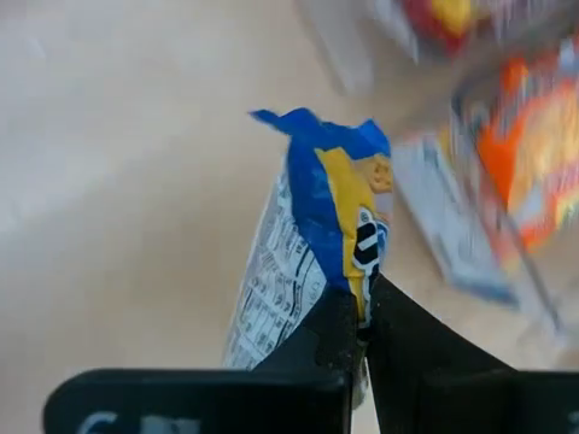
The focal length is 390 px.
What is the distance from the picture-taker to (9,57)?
0.720ft

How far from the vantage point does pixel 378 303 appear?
8.4 cm

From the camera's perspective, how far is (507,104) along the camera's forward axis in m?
0.207

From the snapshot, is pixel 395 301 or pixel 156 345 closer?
pixel 395 301

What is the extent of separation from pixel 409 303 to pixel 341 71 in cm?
22.6

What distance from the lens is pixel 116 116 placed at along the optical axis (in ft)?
0.770

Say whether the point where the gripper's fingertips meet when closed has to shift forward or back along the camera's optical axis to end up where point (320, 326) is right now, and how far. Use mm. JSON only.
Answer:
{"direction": "back", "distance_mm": 35}

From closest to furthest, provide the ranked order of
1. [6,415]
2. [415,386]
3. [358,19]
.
[415,386]
[6,415]
[358,19]

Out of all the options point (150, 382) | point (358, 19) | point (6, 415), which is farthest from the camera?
point (358, 19)

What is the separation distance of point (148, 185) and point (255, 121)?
0.078 meters

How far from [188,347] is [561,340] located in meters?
0.334

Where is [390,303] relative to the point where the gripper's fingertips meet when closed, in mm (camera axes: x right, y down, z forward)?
(3, -1, -25)

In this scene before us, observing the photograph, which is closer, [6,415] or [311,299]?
[311,299]

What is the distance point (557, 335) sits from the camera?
1.124ft

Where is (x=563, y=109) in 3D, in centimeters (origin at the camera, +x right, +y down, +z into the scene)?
(16.6, -6.5, 22.2)

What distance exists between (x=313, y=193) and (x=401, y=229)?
0.202 m

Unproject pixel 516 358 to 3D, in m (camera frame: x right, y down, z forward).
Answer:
(0.201, 0.125, 0.327)

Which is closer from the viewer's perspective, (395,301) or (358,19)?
(395,301)

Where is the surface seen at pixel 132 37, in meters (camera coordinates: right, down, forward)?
(-0.092, -0.106, 0.238)

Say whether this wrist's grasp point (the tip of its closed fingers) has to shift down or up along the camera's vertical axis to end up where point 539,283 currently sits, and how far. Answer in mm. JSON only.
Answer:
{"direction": "down", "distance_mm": 41}

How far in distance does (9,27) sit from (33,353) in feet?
0.578

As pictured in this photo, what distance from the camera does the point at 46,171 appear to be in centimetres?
22.4

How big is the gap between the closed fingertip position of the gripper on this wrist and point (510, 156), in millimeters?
155

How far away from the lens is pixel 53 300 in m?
0.224

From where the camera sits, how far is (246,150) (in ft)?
0.843

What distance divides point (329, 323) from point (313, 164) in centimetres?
4.8

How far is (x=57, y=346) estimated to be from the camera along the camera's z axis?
22.4 centimetres
